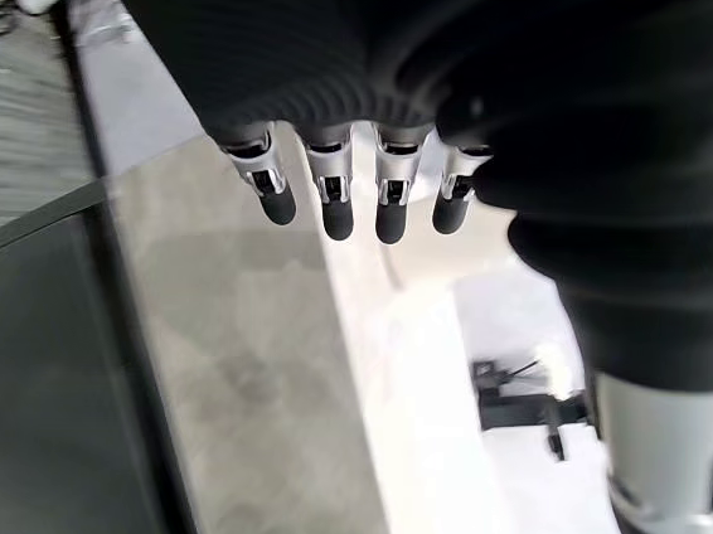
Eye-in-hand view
(1) How much distance separates the camera from the spot at (306, 278)?
(A) 29 centimeters (B) 61 centimeters (C) 42 centimeters (D) 88 centimeters
Solution: (A)
(2) what depth is the spot at (24, 219) at
(A) 76 centimeters (B) 26 centimeters (C) 53 centimeters (D) 37 centimeters
Solution: (D)
(3) need distance the spot at (45, 398) to the spot at (306, 278)
(A) 19 centimeters (B) 11 centimeters (C) 6 centimeters (D) 33 centimeters
Solution: (D)
